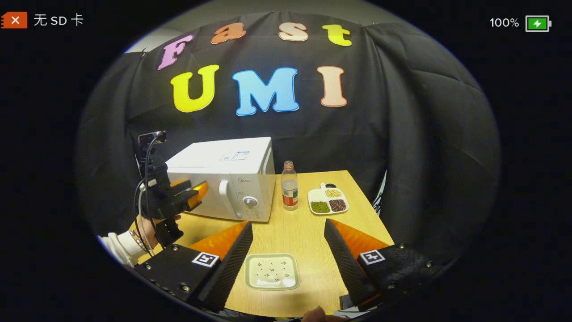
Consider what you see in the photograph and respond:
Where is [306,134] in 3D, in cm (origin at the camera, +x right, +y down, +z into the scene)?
(10.1, -17.1, 72.4)

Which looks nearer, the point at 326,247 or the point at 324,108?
the point at 326,247

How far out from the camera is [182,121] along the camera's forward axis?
2.044ft

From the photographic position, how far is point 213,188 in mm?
375

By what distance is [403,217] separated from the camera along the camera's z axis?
0.58 m

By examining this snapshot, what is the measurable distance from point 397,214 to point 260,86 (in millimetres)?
1113

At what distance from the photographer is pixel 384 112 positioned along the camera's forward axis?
65.6 centimetres

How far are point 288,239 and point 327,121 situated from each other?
2.094 ft

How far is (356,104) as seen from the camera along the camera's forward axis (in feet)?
2.15

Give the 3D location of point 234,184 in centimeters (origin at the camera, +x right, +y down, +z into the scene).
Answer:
(-14.4, 6.4, 36.6)

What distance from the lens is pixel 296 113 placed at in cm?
67.7

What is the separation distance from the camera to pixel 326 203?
0.51 meters

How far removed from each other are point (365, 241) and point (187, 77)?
3.224 feet

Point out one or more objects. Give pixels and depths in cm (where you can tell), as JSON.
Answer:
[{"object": "microwave", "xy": [228, 179], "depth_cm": 36.0}, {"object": "clear bottle", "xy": [290, 186]}, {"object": "white divided plate", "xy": [327, 199], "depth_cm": 52.5}]

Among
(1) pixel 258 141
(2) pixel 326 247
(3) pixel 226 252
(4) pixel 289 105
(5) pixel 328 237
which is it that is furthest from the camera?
(4) pixel 289 105

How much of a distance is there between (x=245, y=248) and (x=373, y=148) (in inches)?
35.30

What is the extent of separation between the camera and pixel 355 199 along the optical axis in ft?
1.71

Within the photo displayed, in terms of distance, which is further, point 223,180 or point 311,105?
point 311,105
